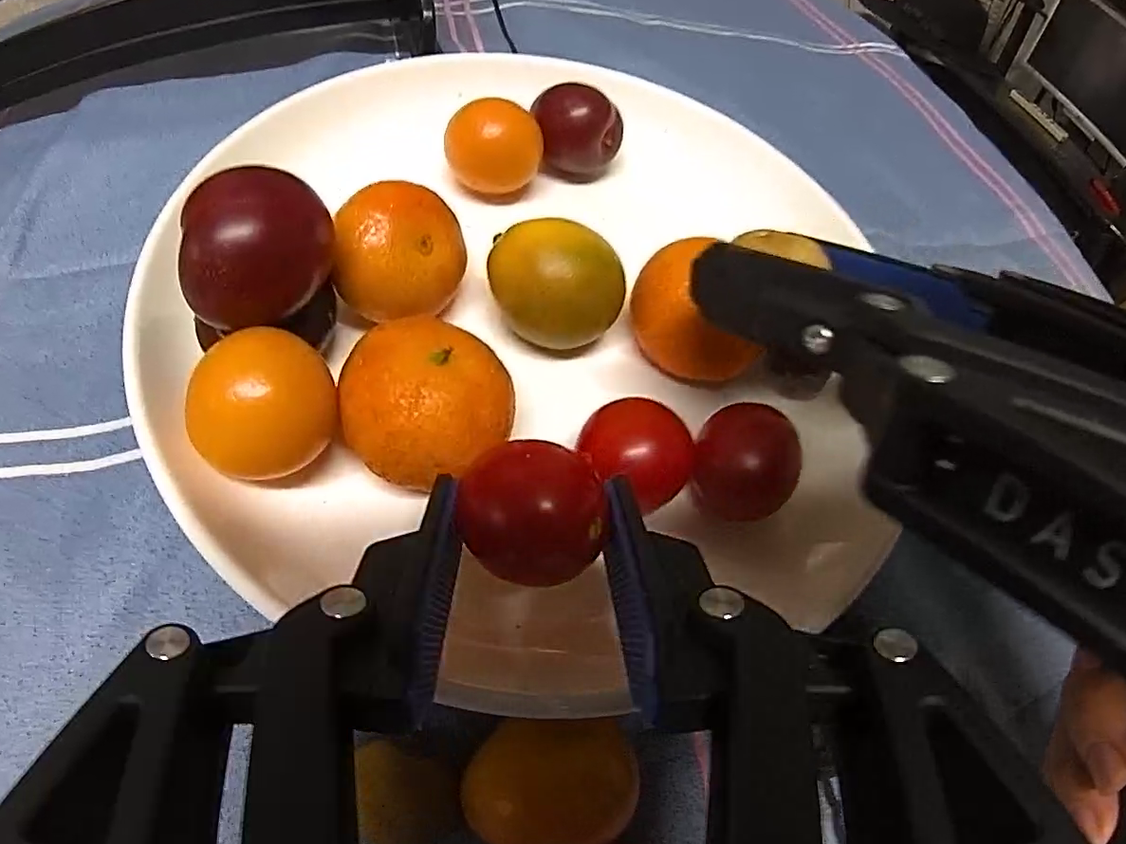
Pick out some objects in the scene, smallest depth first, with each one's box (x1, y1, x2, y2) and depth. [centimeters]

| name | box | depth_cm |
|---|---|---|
| red grape | [178, 167, 333, 331] | 11.9 |
| yellow-green fruit | [487, 218, 627, 351] | 16.1 |
| red grape | [531, 83, 623, 178] | 21.3 |
| white plate | [123, 55, 896, 715] | 24.0 |

